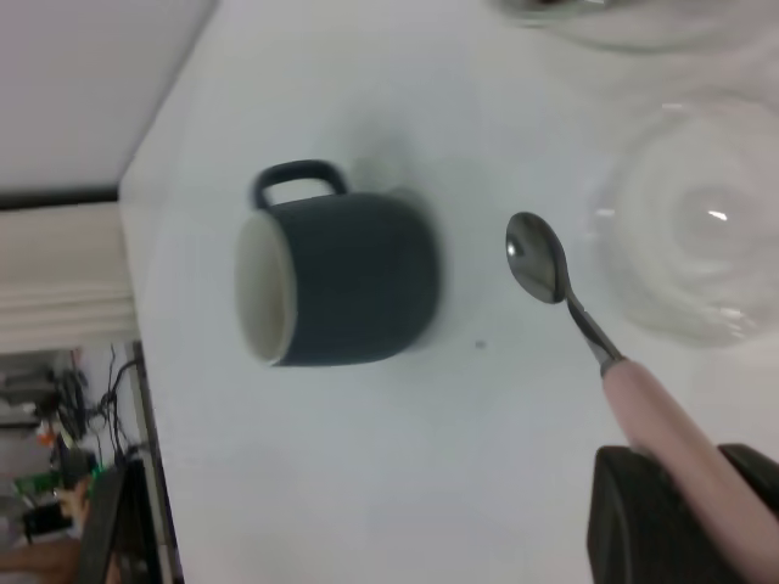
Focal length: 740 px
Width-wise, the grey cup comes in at 0.109 m.
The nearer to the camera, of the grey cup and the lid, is the lid.
